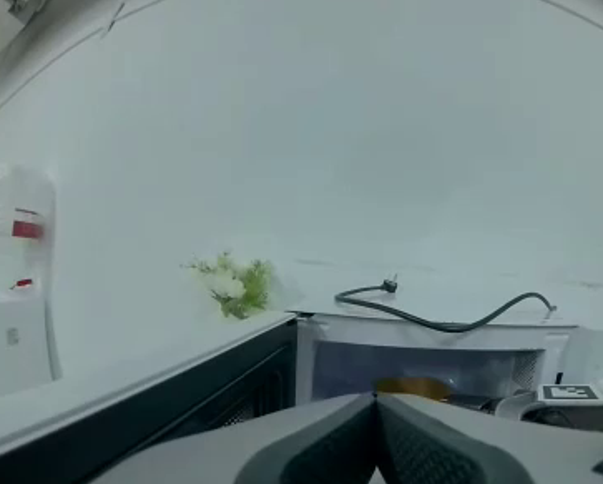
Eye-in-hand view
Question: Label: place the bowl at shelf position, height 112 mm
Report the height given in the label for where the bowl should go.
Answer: The label gives a height of 112 mm.

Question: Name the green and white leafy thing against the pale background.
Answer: A bunch of flowers or a plant

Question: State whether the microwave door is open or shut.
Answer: Open

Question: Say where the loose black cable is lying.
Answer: The black cable is lying on top of the microwave.

Question: What's the camera depth reading for the microwave seen at (346, 358)? (Unit: metres) A rough figure will do.
Answer: 0.51

